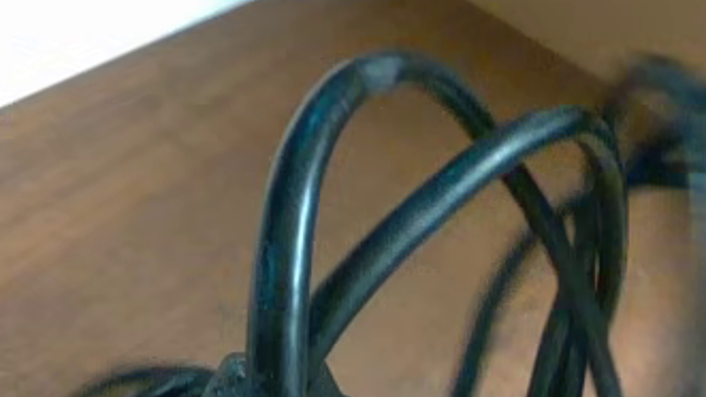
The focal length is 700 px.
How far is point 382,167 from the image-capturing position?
63.0cm

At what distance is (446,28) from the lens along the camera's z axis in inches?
32.65

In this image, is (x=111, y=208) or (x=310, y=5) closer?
(x=111, y=208)

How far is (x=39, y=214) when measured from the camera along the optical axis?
1.601ft

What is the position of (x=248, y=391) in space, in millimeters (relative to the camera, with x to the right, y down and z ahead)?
(-11, 20, 75)

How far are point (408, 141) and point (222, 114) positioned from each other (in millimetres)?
177

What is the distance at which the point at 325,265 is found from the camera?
1.760 feet

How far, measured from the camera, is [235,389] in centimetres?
8.1

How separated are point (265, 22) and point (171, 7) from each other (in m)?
0.116

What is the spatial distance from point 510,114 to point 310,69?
0.218 meters

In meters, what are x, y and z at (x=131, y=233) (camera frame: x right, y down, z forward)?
(-0.164, 0.026, 0.501)

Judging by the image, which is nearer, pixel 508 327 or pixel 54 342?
pixel 54 342

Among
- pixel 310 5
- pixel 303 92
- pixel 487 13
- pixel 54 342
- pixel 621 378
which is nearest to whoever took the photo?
pixel 54 342

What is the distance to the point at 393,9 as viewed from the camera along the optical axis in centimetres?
82.6

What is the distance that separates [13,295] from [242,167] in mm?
209

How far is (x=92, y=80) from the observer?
0.595 m

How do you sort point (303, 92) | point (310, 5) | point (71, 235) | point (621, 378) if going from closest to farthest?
point (71, 235) → point (621, 378) → point (303, 92) → point (310, 5)

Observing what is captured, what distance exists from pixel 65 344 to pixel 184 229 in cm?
12.5

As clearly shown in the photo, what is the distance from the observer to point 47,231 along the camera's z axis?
0.481 m

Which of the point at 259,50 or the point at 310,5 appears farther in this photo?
the point at 310,5

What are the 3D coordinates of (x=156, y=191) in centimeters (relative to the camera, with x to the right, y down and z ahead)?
(-15.5, -0.6, 53.5)

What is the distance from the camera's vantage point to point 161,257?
1.631ft

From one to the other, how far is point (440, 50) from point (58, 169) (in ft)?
1.475
